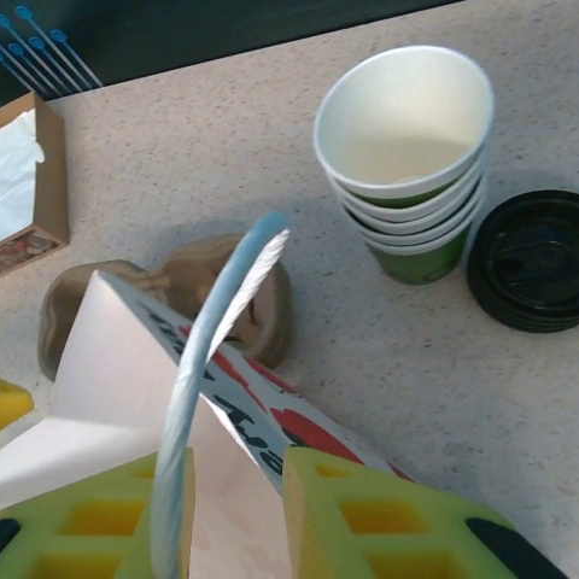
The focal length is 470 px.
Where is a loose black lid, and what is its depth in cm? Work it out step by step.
Pixel: (544, 259)
Opposite edges: (540, 191), (540, 332)
Apparent span = 332 - 191 = 141 px
Real span ≈ 9.5 cm
Distance = focal length × real span / apparent span = 470 × 9.5 / 141 = 31.7 cm
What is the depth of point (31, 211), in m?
0.527
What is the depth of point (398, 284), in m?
0.392
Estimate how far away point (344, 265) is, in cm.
41.6
